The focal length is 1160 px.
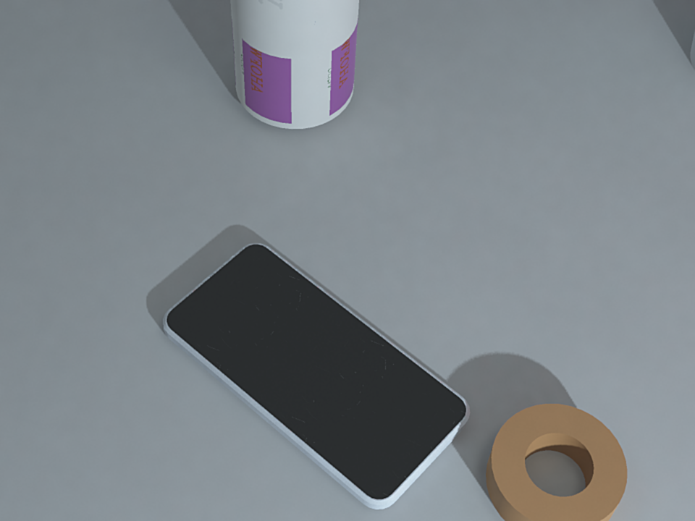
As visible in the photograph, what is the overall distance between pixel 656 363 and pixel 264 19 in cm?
26.7

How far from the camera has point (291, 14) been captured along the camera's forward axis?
59.1 centimetres

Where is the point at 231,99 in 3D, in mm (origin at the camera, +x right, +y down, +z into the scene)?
(-68, -95, 683)

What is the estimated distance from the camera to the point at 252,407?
0.565 metres

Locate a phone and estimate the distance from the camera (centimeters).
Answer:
(318, 374), 57.2 centimeters

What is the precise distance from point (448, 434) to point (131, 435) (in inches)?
5.98

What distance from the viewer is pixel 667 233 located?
639mm

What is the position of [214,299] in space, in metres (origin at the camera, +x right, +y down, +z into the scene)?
(-0.068, 0.020, 0.594)

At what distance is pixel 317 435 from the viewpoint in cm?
55.3

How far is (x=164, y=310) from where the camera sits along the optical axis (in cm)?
59.9

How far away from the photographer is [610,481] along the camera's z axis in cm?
53.3

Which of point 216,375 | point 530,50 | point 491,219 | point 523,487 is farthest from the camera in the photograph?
point 530,50

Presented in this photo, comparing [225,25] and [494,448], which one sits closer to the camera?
[494,448]

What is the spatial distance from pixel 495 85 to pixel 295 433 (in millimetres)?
262

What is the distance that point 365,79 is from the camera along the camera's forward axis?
69.6 centimetres

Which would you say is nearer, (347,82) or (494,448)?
(494,448)

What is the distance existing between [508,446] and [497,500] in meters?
0.025

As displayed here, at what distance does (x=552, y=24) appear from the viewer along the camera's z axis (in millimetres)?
729
